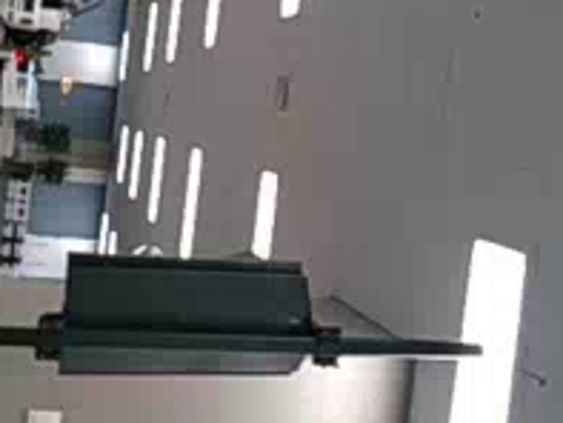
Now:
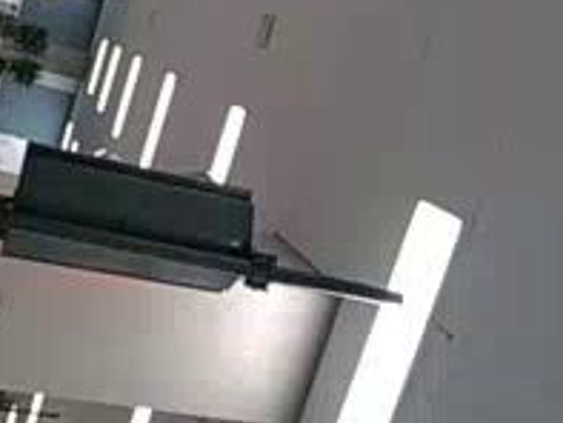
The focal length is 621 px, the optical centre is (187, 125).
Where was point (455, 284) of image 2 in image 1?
[534, 323]
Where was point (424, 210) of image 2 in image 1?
[482, 249]
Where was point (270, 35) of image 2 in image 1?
[286, 96]
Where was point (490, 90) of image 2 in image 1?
[521, 114]
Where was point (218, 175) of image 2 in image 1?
[262, 249]
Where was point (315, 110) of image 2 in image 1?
[347, 163]
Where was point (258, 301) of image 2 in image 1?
[331, 378]
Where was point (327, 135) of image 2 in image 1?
[365, 187]
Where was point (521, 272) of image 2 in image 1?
out of view
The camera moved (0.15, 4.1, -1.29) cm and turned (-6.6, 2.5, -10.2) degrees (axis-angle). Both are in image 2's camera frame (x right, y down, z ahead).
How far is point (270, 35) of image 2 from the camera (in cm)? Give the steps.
Same point in image 1: (286, 96)
Lens distortion: small
Corrected for the turn = (286, 96) rotated by (6.6, -2.5, 10.2) degrees = (269, 40)
Shift in y = 40 - 35 = 5 px, too small to triangulate
Depth ≈ 432.8 cm
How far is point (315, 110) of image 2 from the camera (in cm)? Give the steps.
Same point in image 1: (347, 163)
Lens distortion: small
Corrected for the turn = (347, 163) rotated by (6.6, -2.5, 10.2) degrees = (315, 117)
Shift in y = 117 - 110 = 7 px, too small to triangulate
Depth ≈ 344.0 cm
